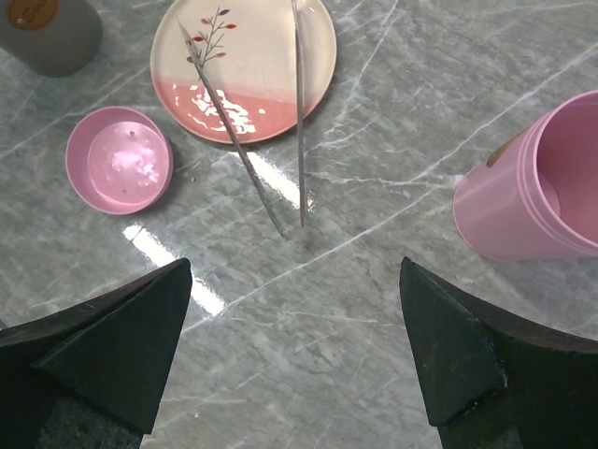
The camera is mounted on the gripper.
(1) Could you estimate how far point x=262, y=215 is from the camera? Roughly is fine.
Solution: 40cm.
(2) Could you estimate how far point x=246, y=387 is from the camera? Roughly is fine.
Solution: 37cm.
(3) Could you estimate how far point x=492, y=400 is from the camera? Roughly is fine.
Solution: 7cm.
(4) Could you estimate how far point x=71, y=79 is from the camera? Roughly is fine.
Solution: 43cm.
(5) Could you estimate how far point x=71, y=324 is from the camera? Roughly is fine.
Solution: 8cm.
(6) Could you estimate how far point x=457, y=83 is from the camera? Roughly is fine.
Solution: 40cm.
